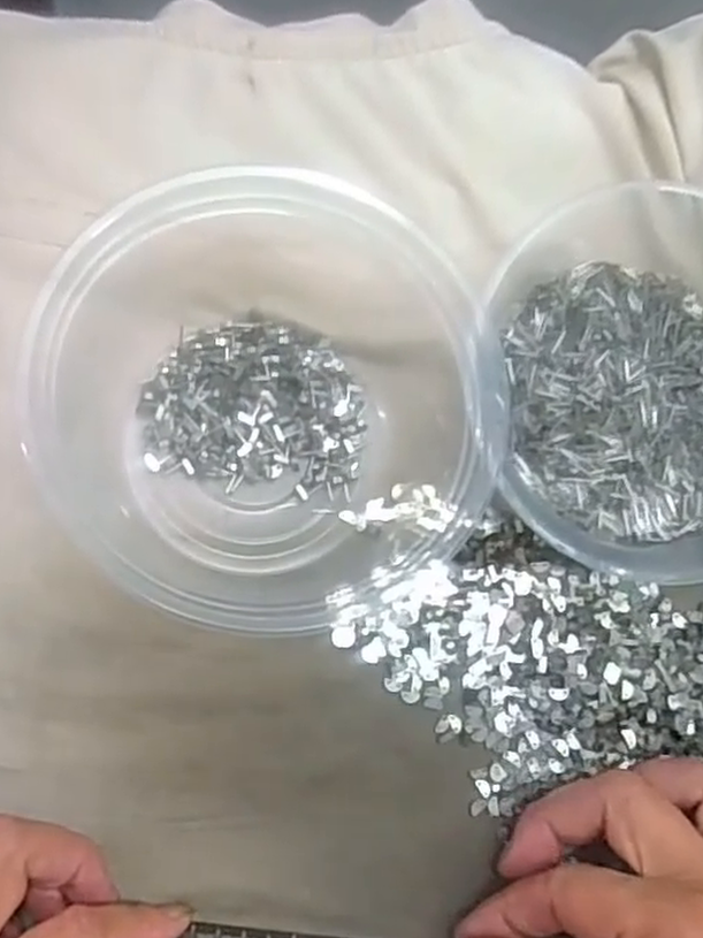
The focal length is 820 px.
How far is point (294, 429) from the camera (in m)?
0.233
